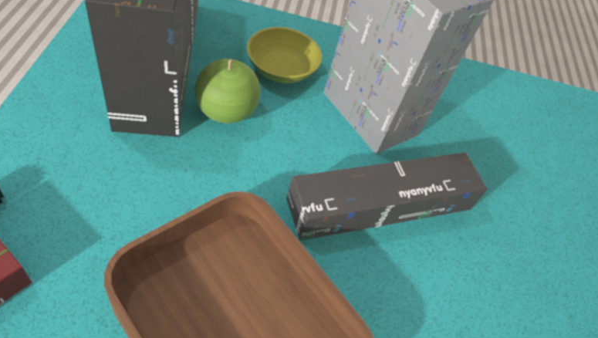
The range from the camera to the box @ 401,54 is 0.416 meters.
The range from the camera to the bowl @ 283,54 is 0.561 meters.
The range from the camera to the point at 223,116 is 0.460 meters.
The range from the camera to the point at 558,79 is 1.828 meters.
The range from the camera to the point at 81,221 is 0.403 meters.
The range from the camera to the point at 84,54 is 0.514 meters.
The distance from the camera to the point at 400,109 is 0.450 meters.
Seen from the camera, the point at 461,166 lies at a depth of 0.459 meters.
